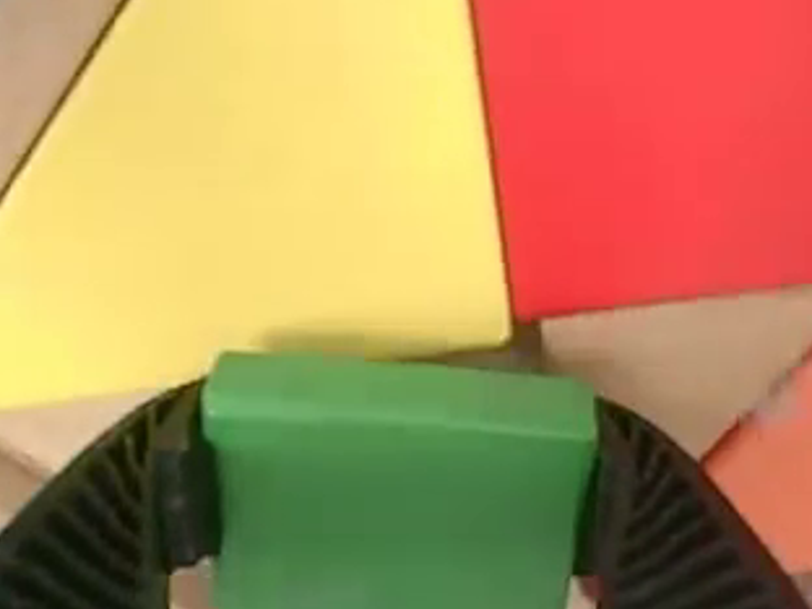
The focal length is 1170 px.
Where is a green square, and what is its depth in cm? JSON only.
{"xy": [396, 495], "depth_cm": 11.1}
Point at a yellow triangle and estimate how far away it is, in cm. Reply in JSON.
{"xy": [258, 175], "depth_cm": 11.7}
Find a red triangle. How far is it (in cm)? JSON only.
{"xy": [745, 97], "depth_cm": 11.4}
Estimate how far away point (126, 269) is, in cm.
12.0
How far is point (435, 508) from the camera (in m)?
0.112
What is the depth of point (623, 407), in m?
0.122
